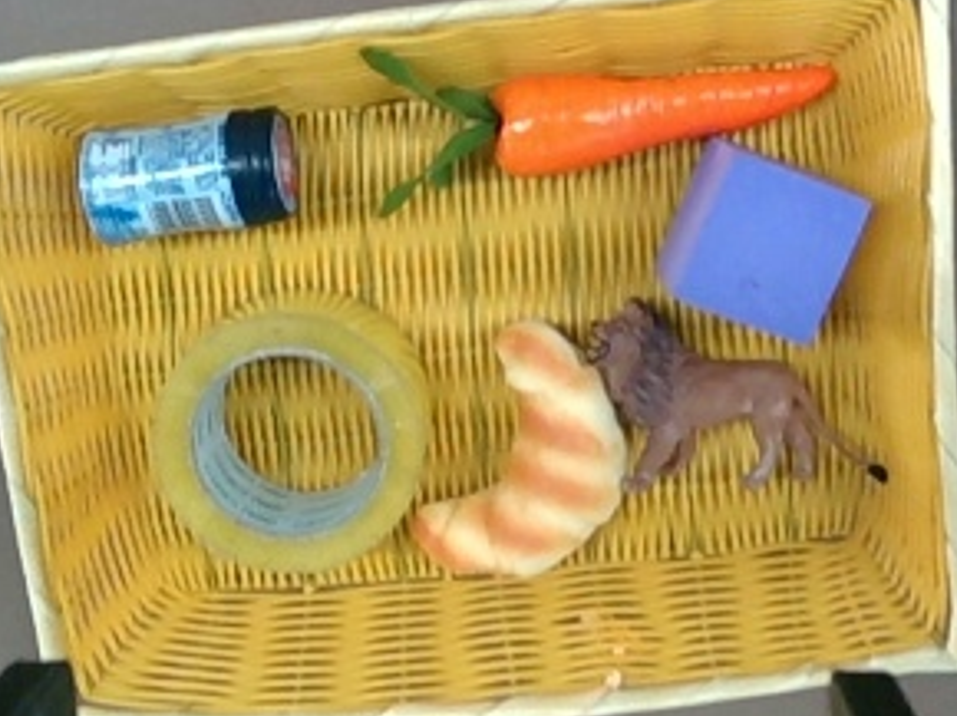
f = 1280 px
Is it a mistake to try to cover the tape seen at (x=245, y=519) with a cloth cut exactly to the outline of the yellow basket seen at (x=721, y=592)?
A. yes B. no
B

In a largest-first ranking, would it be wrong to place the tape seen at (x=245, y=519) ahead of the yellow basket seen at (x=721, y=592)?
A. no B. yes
B

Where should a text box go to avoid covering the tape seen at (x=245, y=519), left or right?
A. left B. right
B

